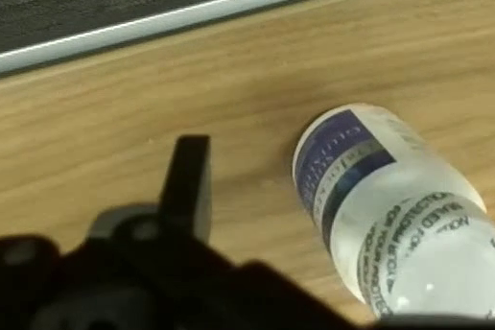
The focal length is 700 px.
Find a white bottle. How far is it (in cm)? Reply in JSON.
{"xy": [421, 249], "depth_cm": 17.4}
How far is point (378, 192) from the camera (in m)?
0.19
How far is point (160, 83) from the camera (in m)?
0.24
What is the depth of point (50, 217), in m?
0.24
